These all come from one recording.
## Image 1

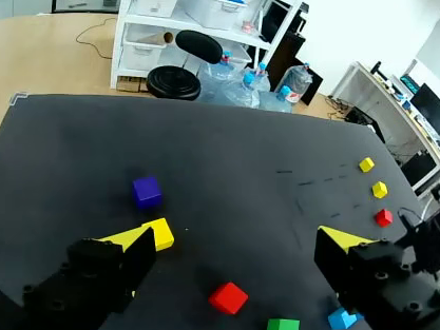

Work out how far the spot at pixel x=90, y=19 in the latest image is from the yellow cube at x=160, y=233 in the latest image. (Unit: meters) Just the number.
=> 2.98
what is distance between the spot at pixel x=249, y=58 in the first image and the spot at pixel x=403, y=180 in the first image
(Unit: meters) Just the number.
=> 1.42
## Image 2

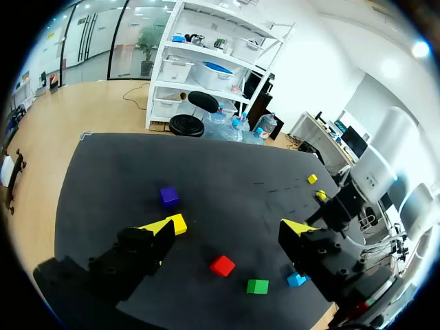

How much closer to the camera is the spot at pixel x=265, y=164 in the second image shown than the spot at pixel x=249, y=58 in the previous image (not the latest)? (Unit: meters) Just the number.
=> 1.10
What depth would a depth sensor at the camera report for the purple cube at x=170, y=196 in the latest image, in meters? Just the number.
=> 0.26
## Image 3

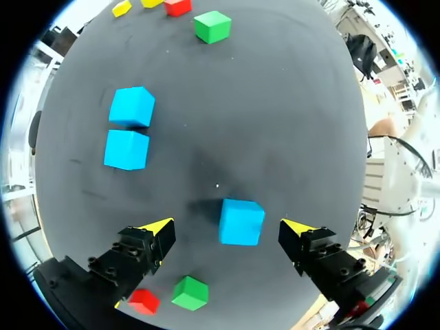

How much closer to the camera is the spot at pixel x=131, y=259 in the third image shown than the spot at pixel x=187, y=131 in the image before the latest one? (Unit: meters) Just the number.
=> 1.07
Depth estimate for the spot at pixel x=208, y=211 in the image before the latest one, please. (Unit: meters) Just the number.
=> 0.30
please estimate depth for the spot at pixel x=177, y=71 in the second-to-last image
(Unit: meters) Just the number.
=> 1.07
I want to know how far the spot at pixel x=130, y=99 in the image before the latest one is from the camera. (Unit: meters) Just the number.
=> 1.65
